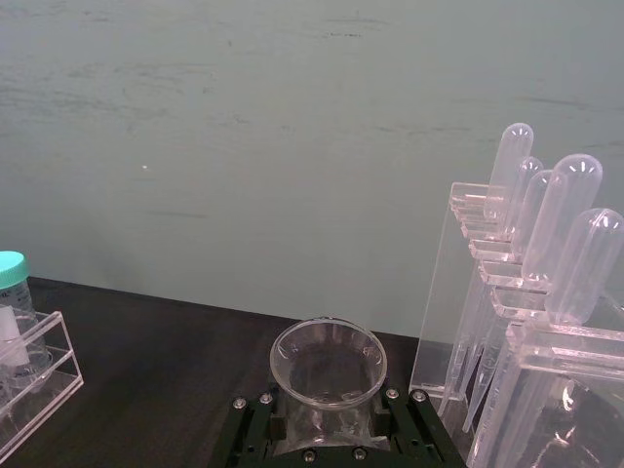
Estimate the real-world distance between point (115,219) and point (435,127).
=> I get 0.608 m.
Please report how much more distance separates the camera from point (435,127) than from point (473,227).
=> 0.341 m farther.
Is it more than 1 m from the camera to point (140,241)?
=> No
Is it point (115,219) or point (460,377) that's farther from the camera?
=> point (115,219)
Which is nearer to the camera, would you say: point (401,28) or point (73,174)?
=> Point (401,28) is in front.
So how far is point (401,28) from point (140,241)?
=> It's about 0.596 m.
